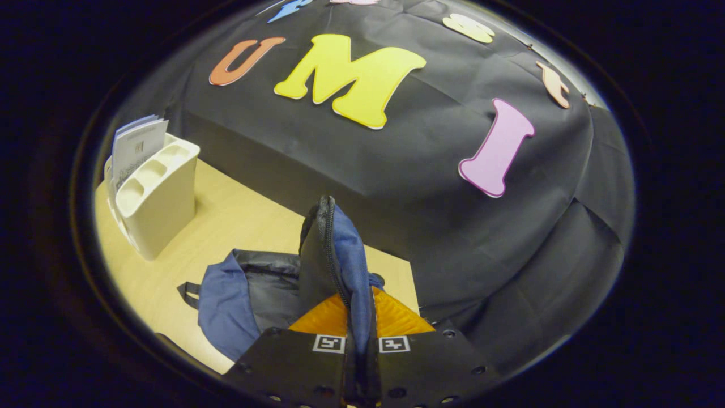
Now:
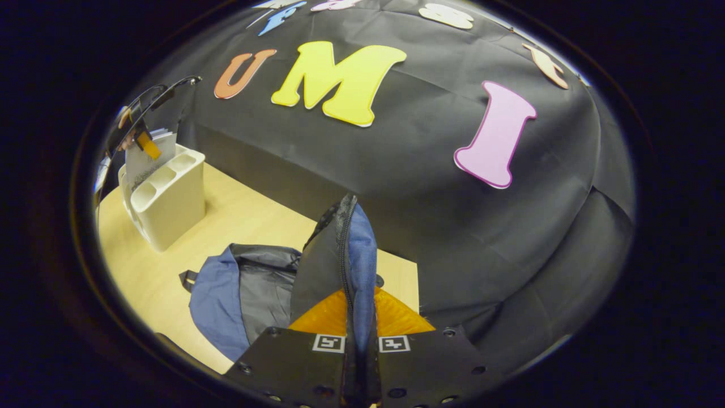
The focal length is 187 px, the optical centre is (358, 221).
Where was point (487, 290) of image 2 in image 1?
[474, 286]
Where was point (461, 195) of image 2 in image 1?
[459, 201]
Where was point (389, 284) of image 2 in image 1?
[389, 284]
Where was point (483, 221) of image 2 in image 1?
[476, 225]
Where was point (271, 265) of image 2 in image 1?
[280, 272]
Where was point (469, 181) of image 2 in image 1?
[468, 189]
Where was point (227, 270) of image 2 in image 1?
[233, 280]
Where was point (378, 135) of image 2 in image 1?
[388, 139]
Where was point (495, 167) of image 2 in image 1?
[492, 178]
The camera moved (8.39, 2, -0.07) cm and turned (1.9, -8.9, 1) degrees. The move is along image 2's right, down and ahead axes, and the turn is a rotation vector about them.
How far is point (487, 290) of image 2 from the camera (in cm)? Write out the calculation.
Match in image 1: (474, 286)
Lens distortion: too large to triangulate
Depth by eye ≈ 46.2 cm
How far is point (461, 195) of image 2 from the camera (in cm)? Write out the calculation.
Match in image 1: (459, 201)
Lens distortion: too large to triangulate
Depth by eye ≈ 39.8 cm
